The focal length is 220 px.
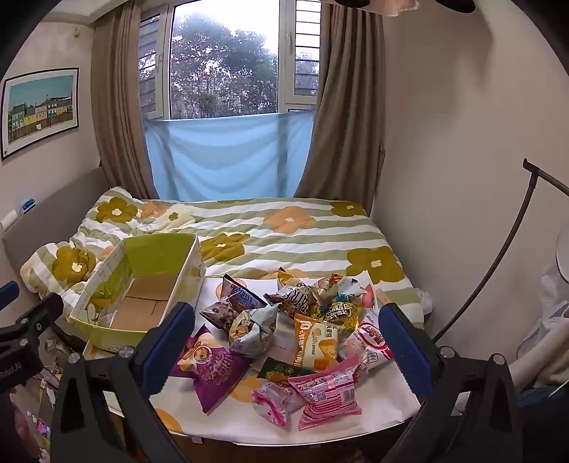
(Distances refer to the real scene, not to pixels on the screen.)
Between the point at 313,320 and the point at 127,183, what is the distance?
175.7 centimetres

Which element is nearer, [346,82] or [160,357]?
[160,357]

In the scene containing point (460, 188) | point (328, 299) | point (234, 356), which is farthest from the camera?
point (460, 188)

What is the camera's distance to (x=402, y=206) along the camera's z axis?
117.9 cm

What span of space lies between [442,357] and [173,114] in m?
1.954

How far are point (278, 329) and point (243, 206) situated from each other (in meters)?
1.044

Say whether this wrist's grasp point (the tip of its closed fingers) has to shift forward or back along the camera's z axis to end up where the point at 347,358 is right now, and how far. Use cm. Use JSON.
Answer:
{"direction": "forward", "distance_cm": 19.5}

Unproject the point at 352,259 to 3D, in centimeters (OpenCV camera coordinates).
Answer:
(31.2, 7.8, 96.6)

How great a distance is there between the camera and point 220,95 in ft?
4.447

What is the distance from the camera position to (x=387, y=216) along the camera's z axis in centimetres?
136.5

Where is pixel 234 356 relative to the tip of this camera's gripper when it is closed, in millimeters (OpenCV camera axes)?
(-83, 150, 190)

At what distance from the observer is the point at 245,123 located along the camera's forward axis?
1.453 metres

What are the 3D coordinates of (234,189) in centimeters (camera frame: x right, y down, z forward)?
(-40.5, -42.7, 169.5)

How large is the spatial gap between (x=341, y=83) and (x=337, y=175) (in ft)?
2.288

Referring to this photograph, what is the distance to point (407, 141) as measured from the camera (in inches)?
40.33

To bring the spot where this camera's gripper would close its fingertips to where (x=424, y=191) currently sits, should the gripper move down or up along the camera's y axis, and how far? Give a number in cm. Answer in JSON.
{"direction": "up", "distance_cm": 30.1}

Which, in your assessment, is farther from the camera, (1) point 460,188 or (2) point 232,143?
(2) point 232,143

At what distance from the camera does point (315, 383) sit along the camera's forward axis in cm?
29.4

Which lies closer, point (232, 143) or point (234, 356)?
point (234, 356)

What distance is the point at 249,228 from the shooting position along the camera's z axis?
1.186m

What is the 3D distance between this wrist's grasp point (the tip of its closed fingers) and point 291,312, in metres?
0.334

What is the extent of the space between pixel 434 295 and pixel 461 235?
32.5 centimetres

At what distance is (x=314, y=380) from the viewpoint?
29.9 centimetres

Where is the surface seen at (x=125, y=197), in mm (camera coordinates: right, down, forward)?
(-1163, -327, 1262)

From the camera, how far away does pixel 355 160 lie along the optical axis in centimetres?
148.6

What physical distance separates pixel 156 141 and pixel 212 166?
0.545 meters

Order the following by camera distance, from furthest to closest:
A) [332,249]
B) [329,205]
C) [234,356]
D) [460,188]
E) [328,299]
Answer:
1. [329,205]
2. [332,249]
3. [460,188]
4. [328,299]
5. [234,356]
